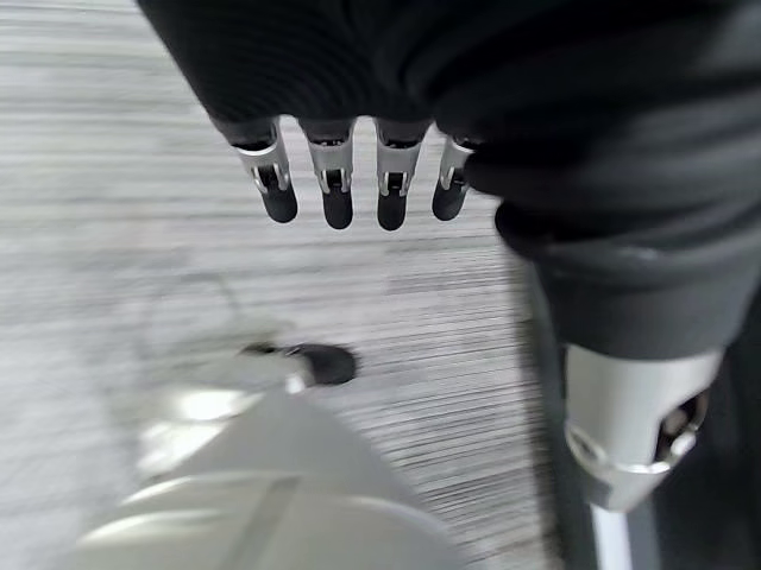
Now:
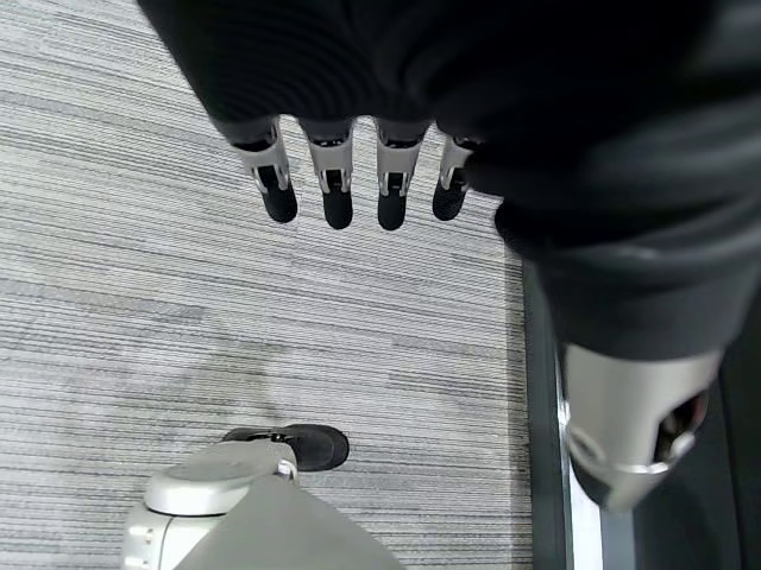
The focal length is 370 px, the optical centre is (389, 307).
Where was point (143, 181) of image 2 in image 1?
[84, 121]
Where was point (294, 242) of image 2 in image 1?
hidden
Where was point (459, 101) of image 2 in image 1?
on the gripper
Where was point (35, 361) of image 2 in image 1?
[41, 327]
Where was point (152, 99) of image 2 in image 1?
[66, 26]
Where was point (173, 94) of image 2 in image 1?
[86, 15]
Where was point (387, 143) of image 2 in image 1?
on the gripper
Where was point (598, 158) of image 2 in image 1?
on the gripper
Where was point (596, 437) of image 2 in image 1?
on the gripper
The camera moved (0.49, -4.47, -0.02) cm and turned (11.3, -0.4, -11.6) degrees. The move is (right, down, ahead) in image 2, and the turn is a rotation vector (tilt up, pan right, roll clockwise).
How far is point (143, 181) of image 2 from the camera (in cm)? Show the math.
Match in image 1: (84, 121)
Lens distortion: small
Without the rotation = (84, 121) rotated by (-11.3, 0.4, 11.6) degrees = (147, 155)
Shift in y = 155 - 181 = -26 px
Pixels from centre = 155 - 307 = -152 px
Depth = (focal length · move down - pixels from centre · move ahead) / shift = (370 · (-4.47) - (-152) · (-0.02)) / (-26) = (-1653.9 - 3.04) / (-26) = -1656.94 / (-26) = 63.7 cm
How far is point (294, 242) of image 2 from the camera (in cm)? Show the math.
Match in image 1: hidden, so can't triangulate
Depth by eye ≈ 67.9 cm
